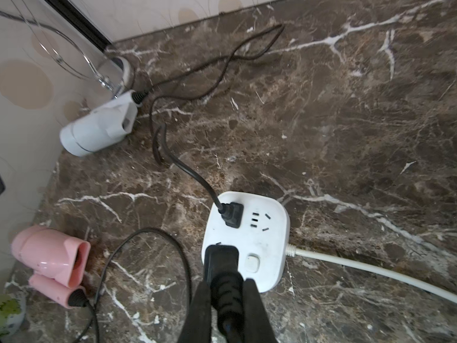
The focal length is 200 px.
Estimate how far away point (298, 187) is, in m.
0.252
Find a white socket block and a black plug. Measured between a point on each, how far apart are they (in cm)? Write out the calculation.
White socket block: at (260, 238), depth: about 22.5 cm
Black plug: at (232, 211), depth: about 22.8 cm
Gap across the image: about 4.2 cm
Depth gap = 22.8 - 22.5 = 0.3 cm
Distance = sqrt(gap across the image^2 + depth gap^2) = sqrt(4.2^2 + 0.3^2) = 4.2 cm
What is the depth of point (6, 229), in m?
0.493
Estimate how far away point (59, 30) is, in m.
0.539
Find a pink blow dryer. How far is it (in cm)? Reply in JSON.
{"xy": [51, 252], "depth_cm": 33.3}
